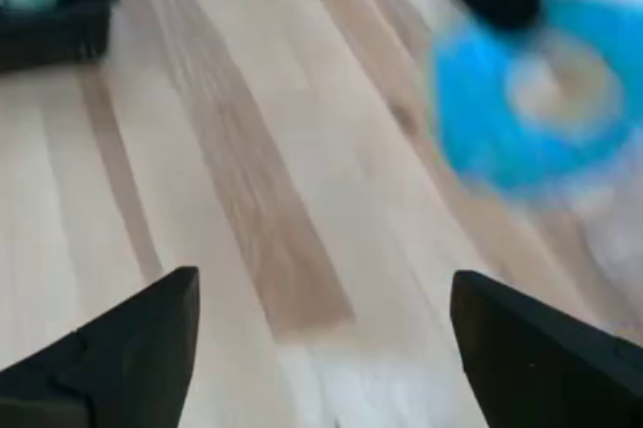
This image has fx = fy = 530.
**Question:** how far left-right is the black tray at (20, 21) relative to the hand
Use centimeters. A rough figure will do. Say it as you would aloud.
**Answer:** sixteen centimetres to the left

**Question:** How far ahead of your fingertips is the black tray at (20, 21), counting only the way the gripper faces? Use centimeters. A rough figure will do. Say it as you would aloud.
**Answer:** twenty-three centimetres

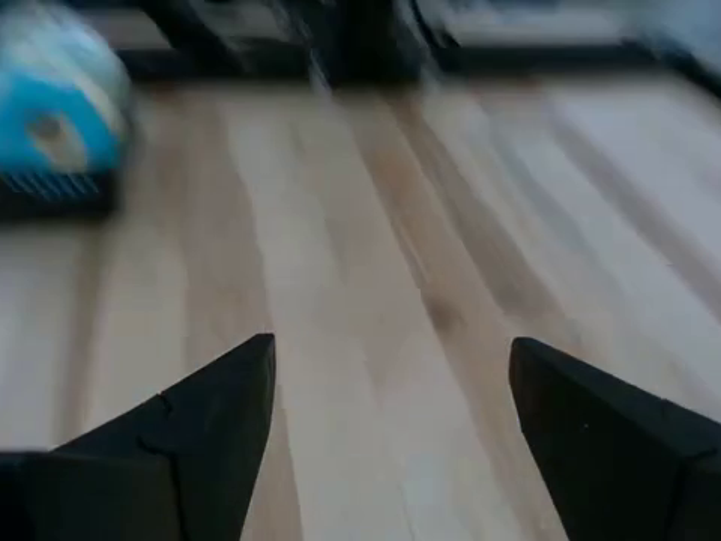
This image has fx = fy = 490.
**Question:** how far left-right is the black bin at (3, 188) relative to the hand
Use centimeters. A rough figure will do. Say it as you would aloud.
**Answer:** twenty centimetres to the left

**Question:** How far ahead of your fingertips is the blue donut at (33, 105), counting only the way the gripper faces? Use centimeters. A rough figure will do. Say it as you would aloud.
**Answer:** twenty centimetres

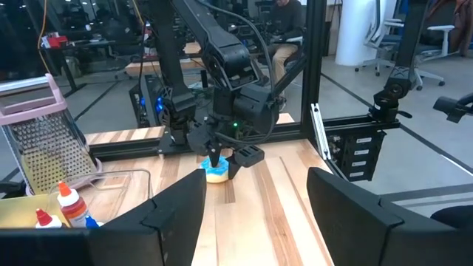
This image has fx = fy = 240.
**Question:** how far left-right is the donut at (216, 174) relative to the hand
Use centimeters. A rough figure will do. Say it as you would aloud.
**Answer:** six centimetres to the left

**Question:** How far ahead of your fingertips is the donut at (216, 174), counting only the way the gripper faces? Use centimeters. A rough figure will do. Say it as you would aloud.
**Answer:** thirty-nine centimetres

